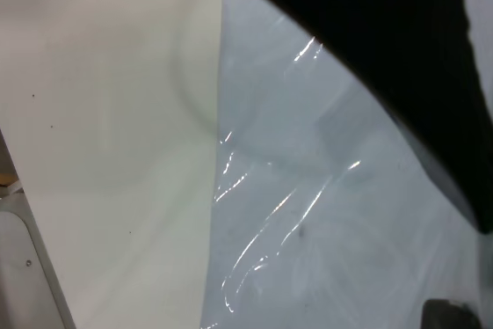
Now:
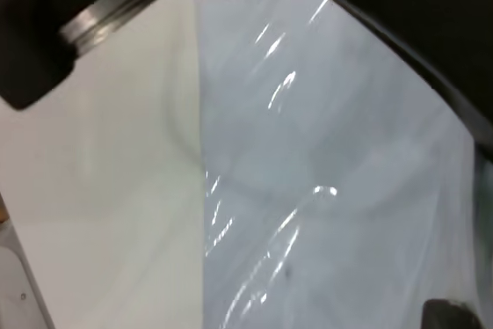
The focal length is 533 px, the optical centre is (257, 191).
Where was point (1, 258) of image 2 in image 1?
[7, 224]
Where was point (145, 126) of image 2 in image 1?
[167, 100]
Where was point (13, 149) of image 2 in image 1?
[27, 117]
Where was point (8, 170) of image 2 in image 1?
[21, 138]
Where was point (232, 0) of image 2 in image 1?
out of view
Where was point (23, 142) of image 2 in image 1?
[37, 109]
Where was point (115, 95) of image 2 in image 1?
[136, 65]
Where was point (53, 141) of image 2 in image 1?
[69, 110]
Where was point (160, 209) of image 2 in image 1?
[179, 189]
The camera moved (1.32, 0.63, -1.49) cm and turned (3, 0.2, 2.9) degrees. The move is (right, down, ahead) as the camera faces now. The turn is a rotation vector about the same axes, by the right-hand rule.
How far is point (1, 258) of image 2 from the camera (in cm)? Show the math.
In image 1: (7, 224)
Lens distortion: small
Corrected for the turn = (7, 224) rotated by (-3, -0.2, -2.9) degrees = (6, 265)
Shift in y = 265 - 258 = 7 px, too small to triangulate
Depth by eye ≈ 66.0 cm
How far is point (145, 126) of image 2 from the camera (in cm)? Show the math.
In image 1: (167, 100)
Lens distortion: small
Corrected for the turn = (167, 100) rotated by (-3, -0.2, -2.9) degrees = (162, 133)
Shift in x = 162 - 145 = 17 px
Pixels from centre = 162 - 257 = -95 px
Depth = (focal length * move right - pixels from centre * move ahead) / shift = (533 * 1.32 - (-95) * (-1.49)) / 17 = (703.56 - 141.55) / 17 = 562.01 / 17 = 33.1 cm
